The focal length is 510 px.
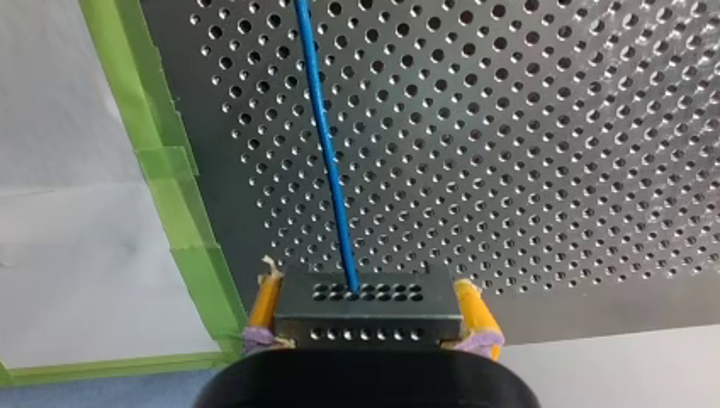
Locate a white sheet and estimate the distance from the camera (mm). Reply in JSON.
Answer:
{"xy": [68, 211], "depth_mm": 425}

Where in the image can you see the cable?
[328, 145]

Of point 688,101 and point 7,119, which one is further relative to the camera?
point 7,119

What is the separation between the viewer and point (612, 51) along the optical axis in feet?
1.084

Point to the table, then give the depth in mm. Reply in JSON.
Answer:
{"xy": [551, 128], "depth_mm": 360}

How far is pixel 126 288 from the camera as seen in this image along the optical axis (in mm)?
465

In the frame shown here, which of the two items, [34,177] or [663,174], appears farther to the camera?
[34,177]

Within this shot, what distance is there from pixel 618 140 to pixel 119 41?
0.350m

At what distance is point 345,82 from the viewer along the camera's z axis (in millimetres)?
349

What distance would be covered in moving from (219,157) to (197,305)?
6.21 inches

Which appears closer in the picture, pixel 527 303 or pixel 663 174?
pixel 663 174

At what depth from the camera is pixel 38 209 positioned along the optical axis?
429 millimetres

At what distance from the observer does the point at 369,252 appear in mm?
427

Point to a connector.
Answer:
[399, 323]

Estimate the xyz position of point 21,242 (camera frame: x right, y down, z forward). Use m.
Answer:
(-0.300, 0.021, 0.451)

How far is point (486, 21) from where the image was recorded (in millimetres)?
323

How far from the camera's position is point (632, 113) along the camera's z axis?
1.154 feet

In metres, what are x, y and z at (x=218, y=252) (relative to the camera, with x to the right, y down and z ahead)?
(-0.122, 0.029, 0.435)

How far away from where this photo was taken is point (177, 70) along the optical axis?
13.76 inches

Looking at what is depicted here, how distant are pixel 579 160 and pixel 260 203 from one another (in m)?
0.244

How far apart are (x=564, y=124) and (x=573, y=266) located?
0.129m
